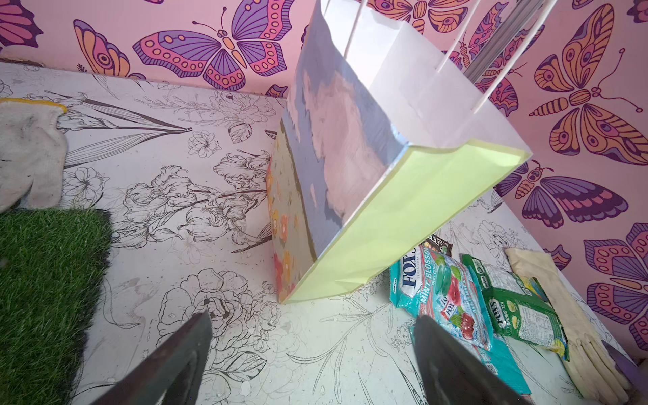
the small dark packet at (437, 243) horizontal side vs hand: right
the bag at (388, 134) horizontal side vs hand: right
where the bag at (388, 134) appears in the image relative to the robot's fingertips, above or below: above
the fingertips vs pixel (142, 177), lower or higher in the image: lower
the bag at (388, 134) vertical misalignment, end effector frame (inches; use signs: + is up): 2.5
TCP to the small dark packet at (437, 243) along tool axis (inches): 11.2
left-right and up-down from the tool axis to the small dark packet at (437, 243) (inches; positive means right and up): [9.3, -7.0]
